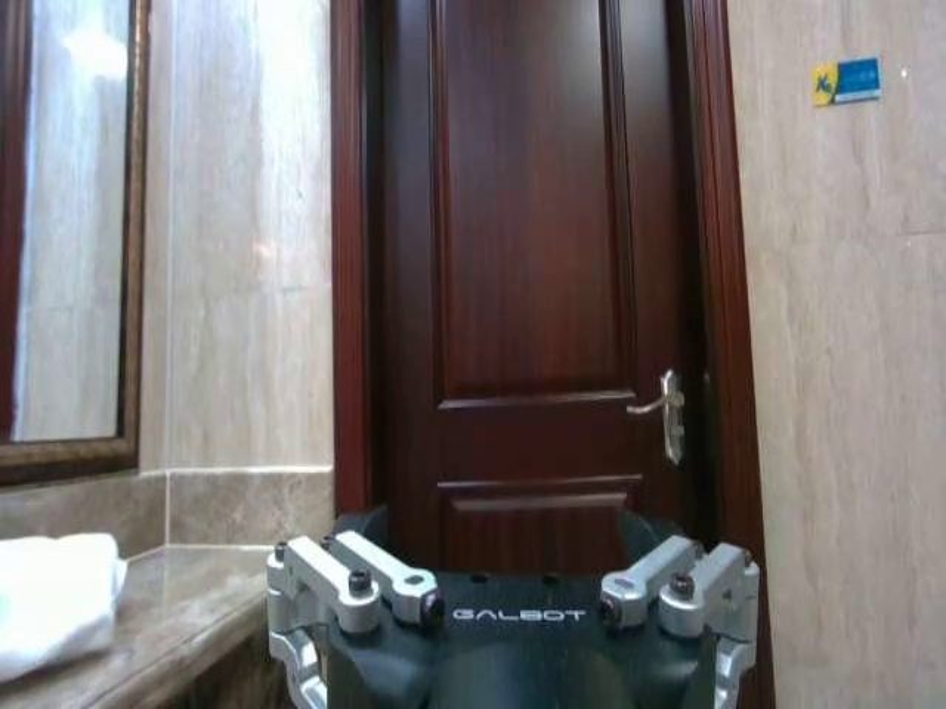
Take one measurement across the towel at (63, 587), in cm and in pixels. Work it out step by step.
Actual span ≈ 14.1 cm
Edges: (63, 536), (63, 663)
Apparent span = 663 - 536 = 127 px
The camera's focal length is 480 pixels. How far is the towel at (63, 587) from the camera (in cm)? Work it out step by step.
Depth = focal length × actual span / apparent span = 480 × 14.1 / 127 = 53.3 cm
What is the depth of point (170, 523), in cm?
100.4
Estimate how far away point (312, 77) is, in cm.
106.9
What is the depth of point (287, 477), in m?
0.983
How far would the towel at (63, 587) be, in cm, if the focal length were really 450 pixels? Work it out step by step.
Depth = focal length × actual span / apparent span = 450 × 14.1 / 127 = 50.0 cm
